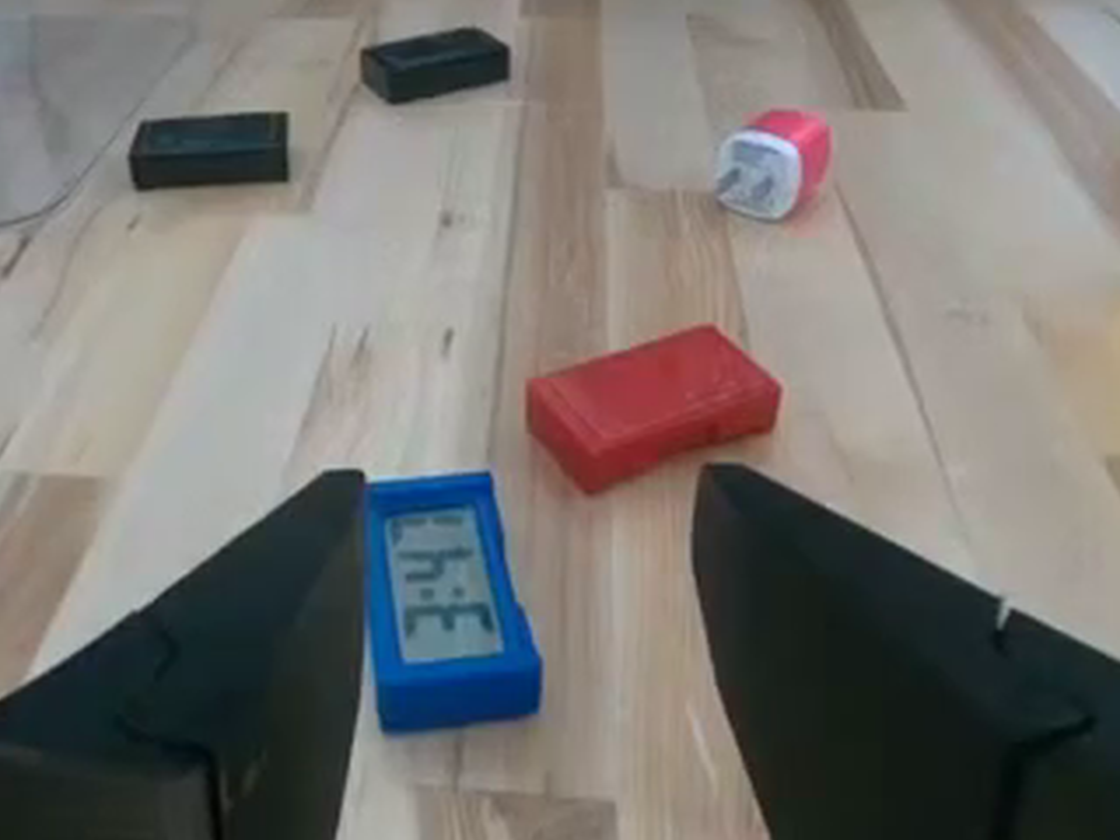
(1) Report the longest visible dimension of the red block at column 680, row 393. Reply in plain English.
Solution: At its longest, the red block at column 680, row 393 measures roughly 65 millimeters.
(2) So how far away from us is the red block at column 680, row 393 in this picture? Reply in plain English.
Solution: The distance from the camera to the red block at column 680, row 393 is 308 millimeters.
